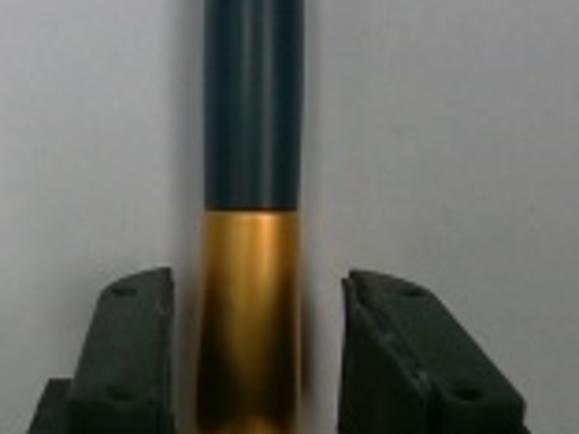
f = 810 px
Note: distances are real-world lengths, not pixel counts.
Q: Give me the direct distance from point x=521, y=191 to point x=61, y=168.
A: 2.6 inches.
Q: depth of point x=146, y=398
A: 2.7 inches.
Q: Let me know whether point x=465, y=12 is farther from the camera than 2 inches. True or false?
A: True.
